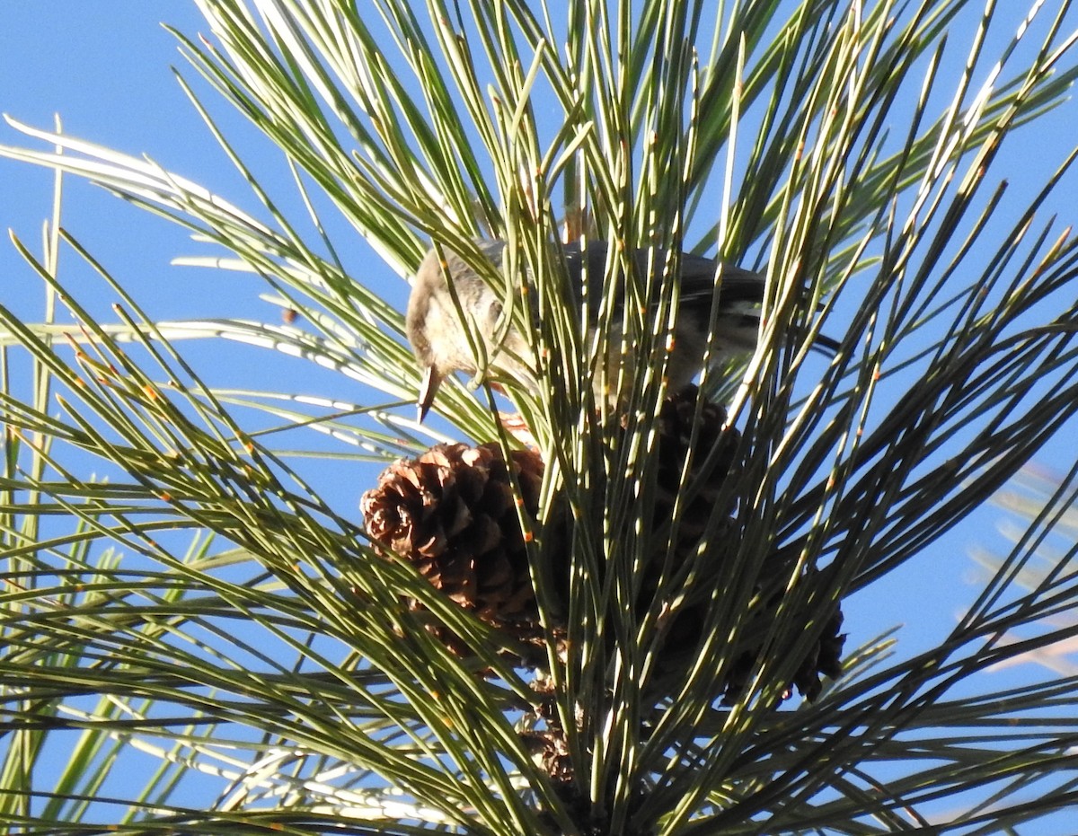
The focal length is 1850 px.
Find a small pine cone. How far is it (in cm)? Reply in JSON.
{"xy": [462, 523], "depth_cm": 36.7}
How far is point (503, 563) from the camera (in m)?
0.366
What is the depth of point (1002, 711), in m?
0.346
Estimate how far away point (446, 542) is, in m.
0.366
